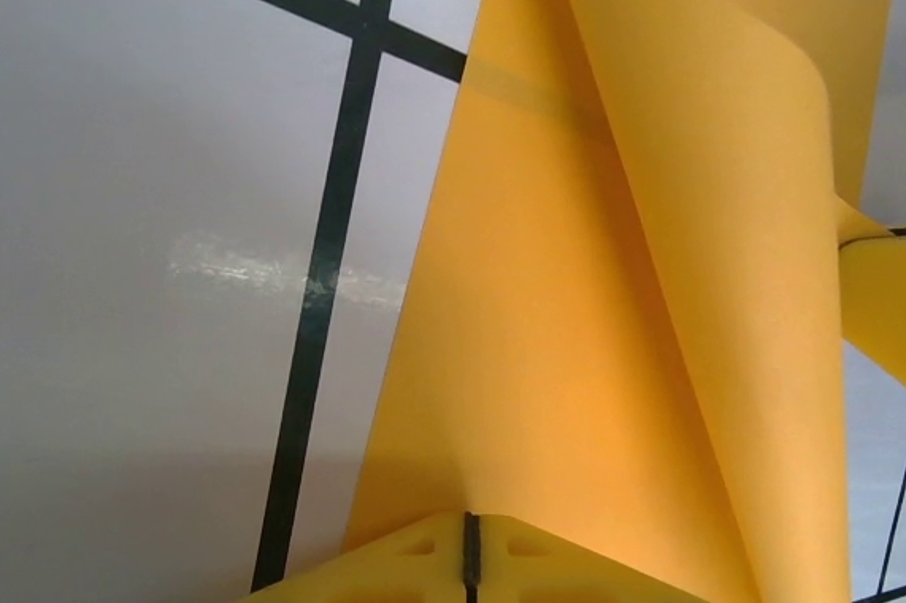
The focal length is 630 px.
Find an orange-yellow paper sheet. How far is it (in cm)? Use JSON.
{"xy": [613, 376], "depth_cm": 10.9}
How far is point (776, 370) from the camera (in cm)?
8.9
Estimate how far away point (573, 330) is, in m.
0.102
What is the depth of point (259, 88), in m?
0.070
